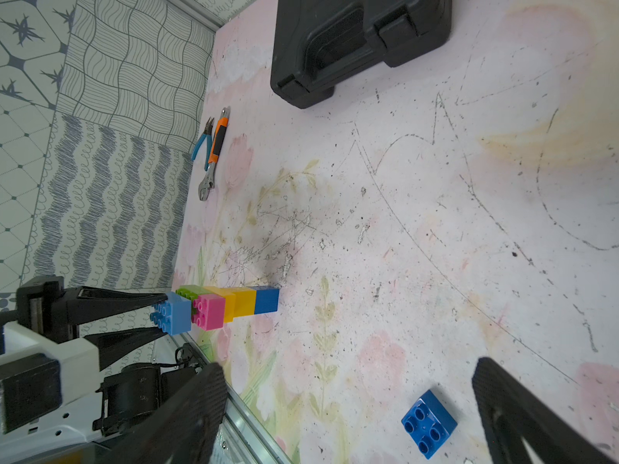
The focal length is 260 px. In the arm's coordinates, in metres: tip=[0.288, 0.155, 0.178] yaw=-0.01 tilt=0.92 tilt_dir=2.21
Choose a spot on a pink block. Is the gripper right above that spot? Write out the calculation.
Pink block: at (219, 307)
Where the gripper would land: (468, 326)
Offset right in the image ≈ -0.247 m
Offset up in the image ≈ 0.009 m
Image right, in the arm's axes = (cos(yaw), sin(yaw)) = (cos(-0.01), sin(-0.01)) = (1.000, -0.010)
Image up, in the arm's axes = (-sin(yaw), cos(yaw)) = (0.010, 1.000)
Move = offset right × image right + offset up × image up = -0.247 × (1.000, -0.010) + 0.009 × (0.010, 1.000) = (-0.247, 0.011) m
Target = tip + move = (0.288, 0.155) + (-0.247, 0.011) = (0.041, 0.166) m
Distance to move = √((-0.247)² + 0.011²) = 0.247 m
Lined up (within 0.02 m)? 0.247 ≥ 0.02, so no
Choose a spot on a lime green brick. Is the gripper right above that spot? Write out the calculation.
Lime green brick: at (187, 290)
Where the gripper would land: (468, 326)
Offset right in the image ≈ -0.296 m
Offset up in the image ≈ 0.025 m
Image right, in the arm's axes = (cos(yaw), sin(yaw)) = (cos(-0.01), sin(-0.01)) = (1.000, -0.010)
Image up, in the arm's axes = (-sin(yaw), cos(yaw)) = (0.010, 1.000)
Move = offset right × image right + offset up × image up = -0.296 × (1.000, -0.010) + 0.025 × (0.010, 1.000) = (-0.296, 0.028) m
Target = tip + move = (0.288, 0.155) + (-0.296, 0.028) = (-0.008, 0.183) m
Distance to move = √((-0.296)² + 0.028²) = 0.297 m
Lined up (within 0.02 m)? 0.297 ≥ 0.02, so no
